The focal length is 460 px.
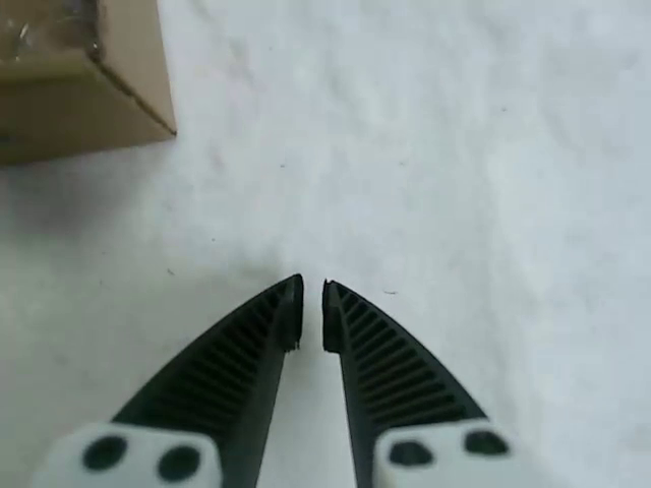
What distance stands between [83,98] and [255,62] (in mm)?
59

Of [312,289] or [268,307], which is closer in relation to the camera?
[268,307]

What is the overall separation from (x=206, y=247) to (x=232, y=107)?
4.5cm

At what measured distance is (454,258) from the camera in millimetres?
143

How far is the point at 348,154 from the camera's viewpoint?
0.480 feet

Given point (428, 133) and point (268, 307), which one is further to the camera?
point (428, 133)

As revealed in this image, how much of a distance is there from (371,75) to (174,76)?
0.063 metres

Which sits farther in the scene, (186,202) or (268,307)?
(186,202)

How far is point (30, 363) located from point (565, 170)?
0.583 feet

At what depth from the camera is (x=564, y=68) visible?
5.87 inches

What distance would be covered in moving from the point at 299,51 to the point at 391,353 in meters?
0.100

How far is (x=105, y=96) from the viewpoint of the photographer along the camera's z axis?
4.13 inches

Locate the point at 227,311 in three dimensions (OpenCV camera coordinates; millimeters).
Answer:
(-33, 21, 145)

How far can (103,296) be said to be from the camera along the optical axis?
0.143m

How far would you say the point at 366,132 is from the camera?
0.481 feet

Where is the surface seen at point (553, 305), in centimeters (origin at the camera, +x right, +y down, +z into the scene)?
(6.9, 1.9, 14.3)

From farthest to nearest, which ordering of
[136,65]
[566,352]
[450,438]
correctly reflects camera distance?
[566,352] → [136,65] → [450,438]

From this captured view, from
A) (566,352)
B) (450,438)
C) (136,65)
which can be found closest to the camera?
(450,438)

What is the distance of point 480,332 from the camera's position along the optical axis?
142 millimetres

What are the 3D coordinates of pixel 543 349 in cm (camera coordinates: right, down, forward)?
(6.5, 3.2, 14.2)

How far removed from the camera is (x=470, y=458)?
7.5 centimetres

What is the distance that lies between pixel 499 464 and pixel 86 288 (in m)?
0.126

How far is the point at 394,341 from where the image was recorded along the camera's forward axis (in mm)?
108
